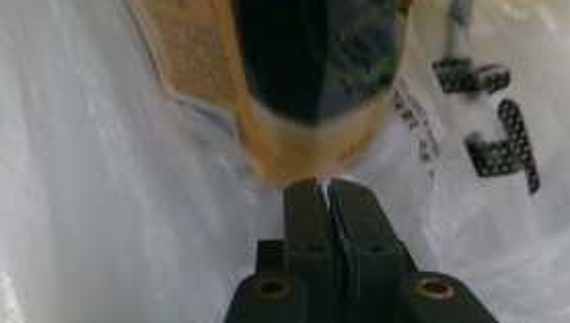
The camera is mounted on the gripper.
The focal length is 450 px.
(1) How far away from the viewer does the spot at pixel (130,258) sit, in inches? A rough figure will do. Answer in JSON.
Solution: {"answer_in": 4}
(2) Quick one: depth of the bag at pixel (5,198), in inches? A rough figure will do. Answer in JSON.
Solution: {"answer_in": 5}
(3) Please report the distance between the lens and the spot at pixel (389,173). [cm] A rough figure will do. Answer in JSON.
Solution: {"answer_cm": 12}
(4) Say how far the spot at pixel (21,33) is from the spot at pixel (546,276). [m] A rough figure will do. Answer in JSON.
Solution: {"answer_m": 0.17}
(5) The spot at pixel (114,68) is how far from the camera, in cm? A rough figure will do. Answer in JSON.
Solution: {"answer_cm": 13}
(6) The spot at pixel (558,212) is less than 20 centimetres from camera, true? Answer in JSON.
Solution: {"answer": true}
